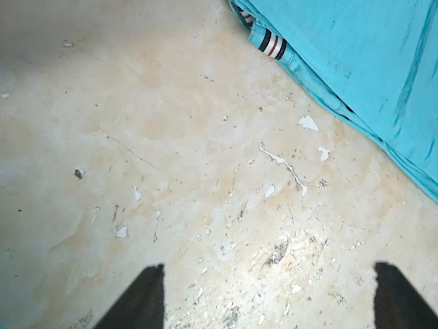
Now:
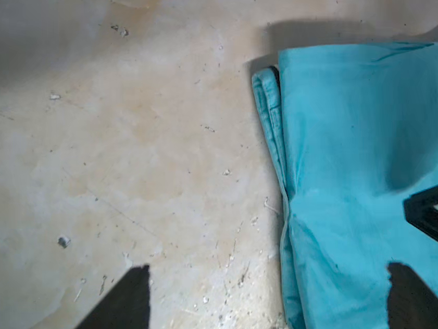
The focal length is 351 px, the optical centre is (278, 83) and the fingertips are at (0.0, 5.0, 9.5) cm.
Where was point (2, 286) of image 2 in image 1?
[26, 210]
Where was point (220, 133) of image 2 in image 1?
[218, 83]
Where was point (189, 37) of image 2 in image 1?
out of view
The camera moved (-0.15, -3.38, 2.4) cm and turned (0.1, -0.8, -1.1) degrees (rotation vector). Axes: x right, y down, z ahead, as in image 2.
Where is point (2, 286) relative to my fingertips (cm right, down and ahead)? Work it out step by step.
Match in image 1: (26, 210)
Lens distortion: small
Corrected for the turn = (26, 210) rotated by (-0.1, 0.8, 1.1) degrees = (31, 205)
Parallax in y = 205 - 286 = -81 px
Pixels from centre = 205 - 83 = 122 px
Depth = (focal length * move down - pixels from centre * move ahead) / parallax = (351 * (-3.38) - 122 * 2.4) / (-81) = (-1186.38 - 292.8) / (-81) = -1479.18 / (-81) = 18.3 cm
Right of the camera ~ -14.4 cm
Down from the camera ~ 9.9 cm
Offset = (right, down, depth) - fingertips = (-14.4, 9.9, 18.3) - (0.0, 5.0, 9.5) = (-14.4, 4.9, 8.8) cm
Would closing now pinch that exact spot? no
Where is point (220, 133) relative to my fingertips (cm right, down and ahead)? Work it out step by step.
Match in image 1: (218, 83)
Lens distortion: small
Corrected for the turn = (218, 83) rotated by (-0.1, 0.8, 1.1) degrees = (223, 83)
Parallax in y = 83 - 133 = -50 px
Pixels from centre = 83 - 83 = 0 px
Depth = (focal length * move down - pixels from centre * move ahead) / parallax = (351 * (-3.38) - 0 * 2.4) / (-50) = (-1186.38 - 0) / (-50) = -1186.38 / (-50) = 23.7 cm
Right of the camera ~ -4.0 cm
Down from the camera ~ 3.2 cm
Offset = (right, down, depth) - fingertips = (-4.0, 3.2, 23.7) - (0.0, 5.0, 9.5) = (-4.0, -1.8, 14.2) cm
Would closing now pinch that exact spot? no
